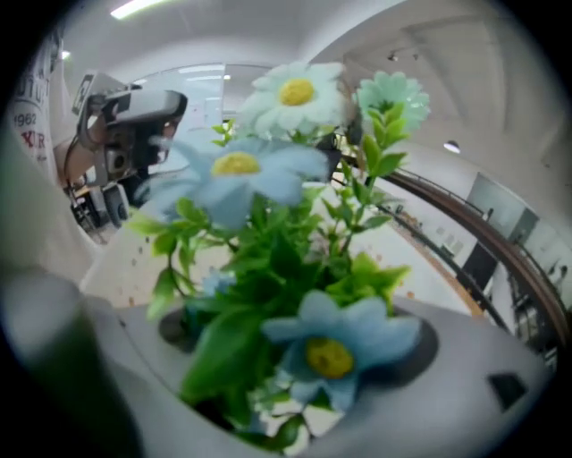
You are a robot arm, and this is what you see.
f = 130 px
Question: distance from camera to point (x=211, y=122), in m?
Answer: 1.759 meters

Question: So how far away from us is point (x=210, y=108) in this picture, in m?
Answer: 1.617 meters

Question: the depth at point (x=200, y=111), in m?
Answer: 1.593 meters

